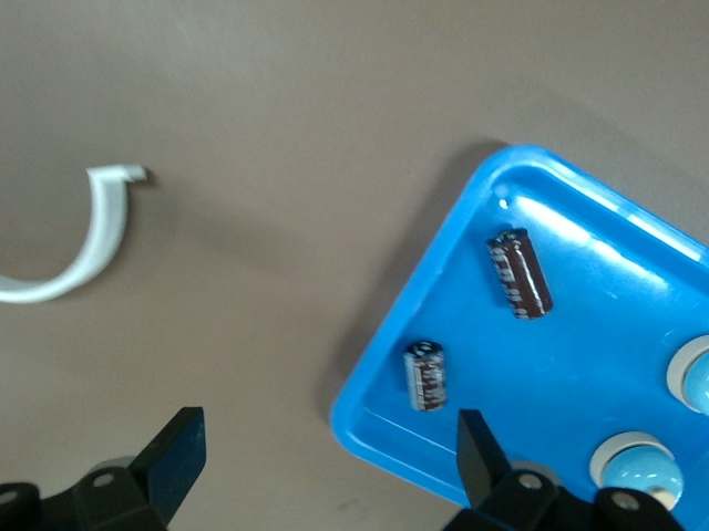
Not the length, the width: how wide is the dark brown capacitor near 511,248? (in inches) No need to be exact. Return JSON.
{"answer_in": 1}
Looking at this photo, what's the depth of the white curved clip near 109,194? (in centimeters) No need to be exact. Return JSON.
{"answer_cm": 30}
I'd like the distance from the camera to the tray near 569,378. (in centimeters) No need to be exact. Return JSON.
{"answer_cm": 35}
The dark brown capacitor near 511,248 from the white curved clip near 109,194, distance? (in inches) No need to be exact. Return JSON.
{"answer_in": 11}
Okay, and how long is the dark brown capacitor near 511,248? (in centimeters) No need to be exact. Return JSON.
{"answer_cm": 6}
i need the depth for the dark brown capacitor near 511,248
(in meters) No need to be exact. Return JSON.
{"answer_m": 0.29}
